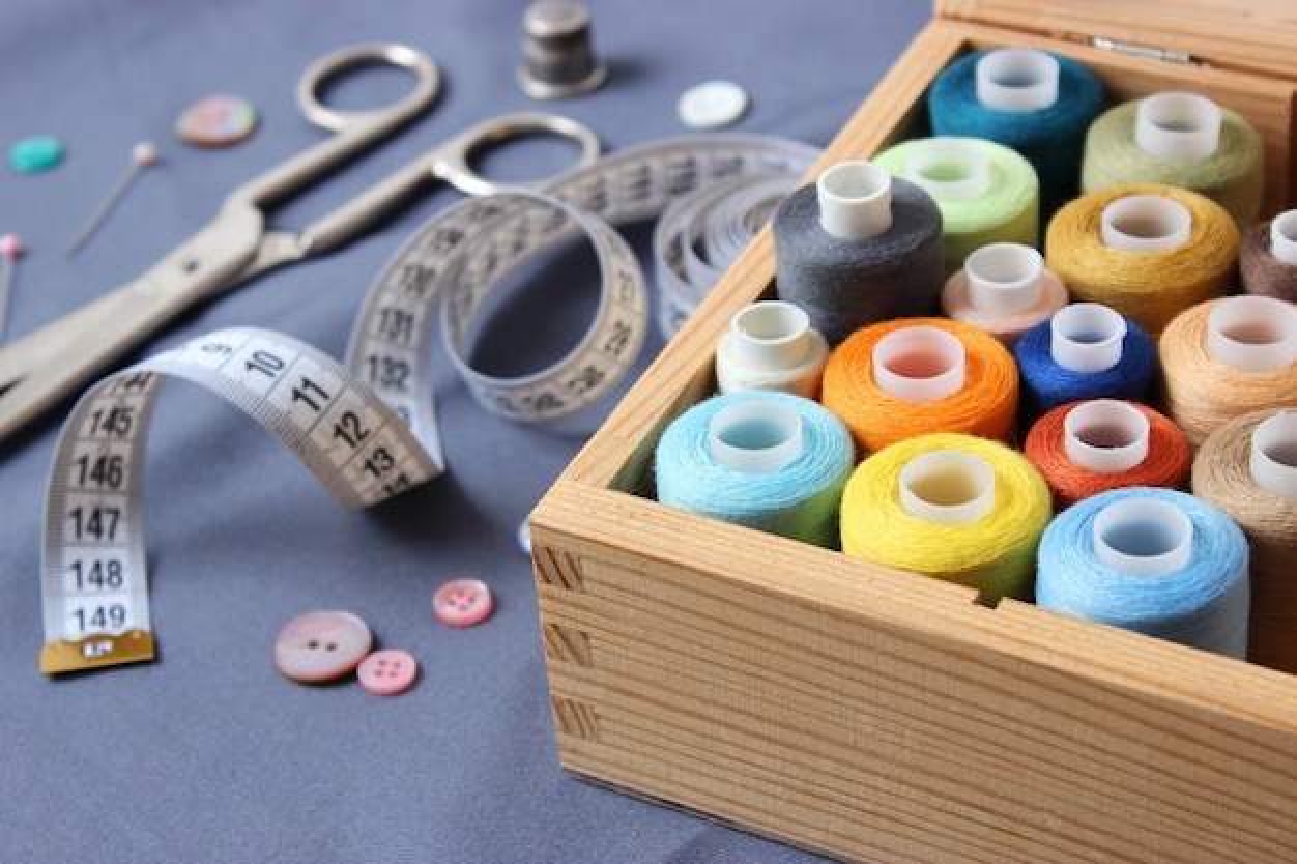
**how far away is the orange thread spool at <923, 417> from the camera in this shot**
About 52.3 cm.

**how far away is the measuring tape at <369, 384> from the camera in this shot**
About 63.5 cm.

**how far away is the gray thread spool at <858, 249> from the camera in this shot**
About 54.2 cm.

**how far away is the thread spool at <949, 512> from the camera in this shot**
About 49.8 cm.

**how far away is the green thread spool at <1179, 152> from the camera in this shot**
About 57.5 cm.

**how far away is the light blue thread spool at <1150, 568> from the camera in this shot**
About 48.6 cm.

